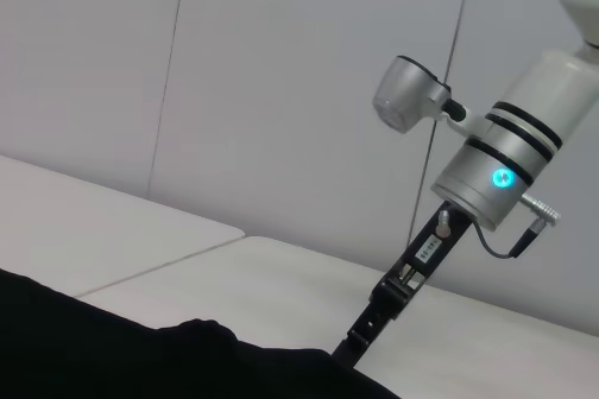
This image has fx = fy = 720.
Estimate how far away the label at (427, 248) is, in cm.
49.7
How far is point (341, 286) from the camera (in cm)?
77.6
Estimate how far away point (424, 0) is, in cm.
82.3
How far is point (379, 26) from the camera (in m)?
0.849
